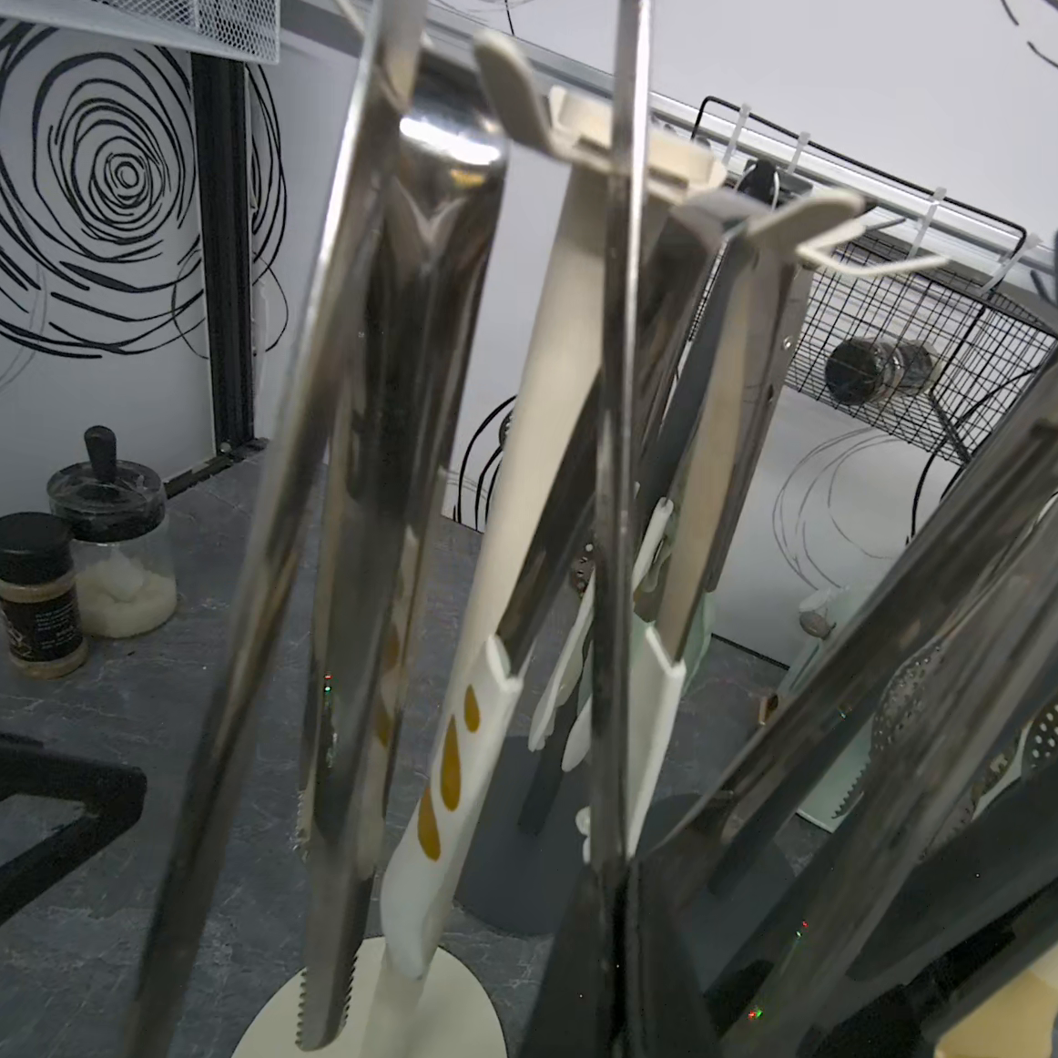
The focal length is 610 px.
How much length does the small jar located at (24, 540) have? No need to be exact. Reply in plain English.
It's 11 centimeters long.
